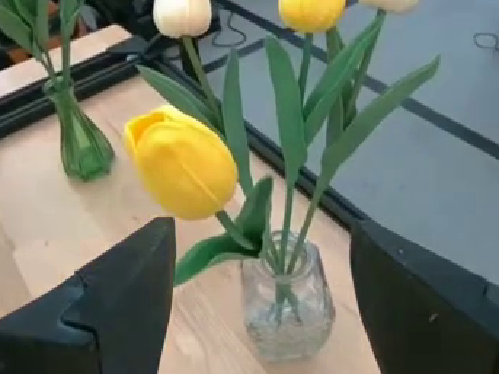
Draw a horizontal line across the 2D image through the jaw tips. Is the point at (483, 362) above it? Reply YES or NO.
NO
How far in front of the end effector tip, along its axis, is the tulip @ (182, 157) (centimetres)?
Around 4.9 centimetres
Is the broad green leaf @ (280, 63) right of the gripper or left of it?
Right
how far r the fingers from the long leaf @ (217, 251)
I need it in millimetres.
Around 115 millimetres
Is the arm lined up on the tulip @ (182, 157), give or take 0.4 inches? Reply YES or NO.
NO
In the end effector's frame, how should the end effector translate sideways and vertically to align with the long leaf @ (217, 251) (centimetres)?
1.3 centimetres to the left / 6.4 centimetres down
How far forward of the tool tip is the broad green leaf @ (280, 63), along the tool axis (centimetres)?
Around 16.6 centimetres
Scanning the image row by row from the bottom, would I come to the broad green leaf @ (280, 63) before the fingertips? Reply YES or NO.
NO
